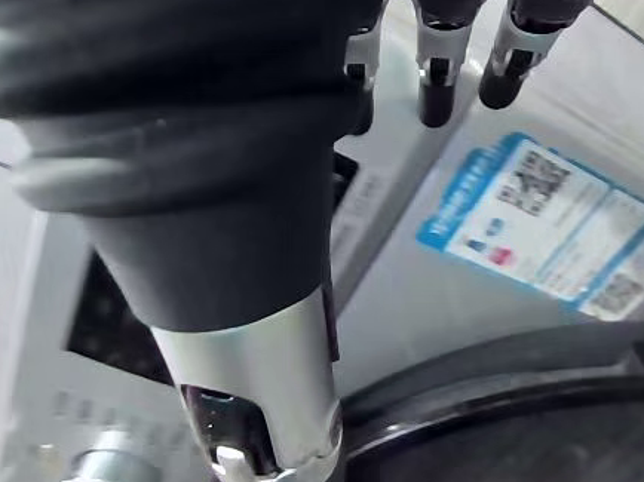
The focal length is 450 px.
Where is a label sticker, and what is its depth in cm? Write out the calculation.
Pixel: (524, 212)
Edges: (533, 286), (594, 174)
Size in pixels = √((594 - 533)² + (286 - 174)²) = 128 px
Physical size ≈ 5.7 cm
Depth = focal length × physical size / size in pixels = 450 × 5.7 / 128 = 20.0 cm
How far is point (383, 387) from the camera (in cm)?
23.7
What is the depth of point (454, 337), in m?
0.224
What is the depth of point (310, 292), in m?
0.065
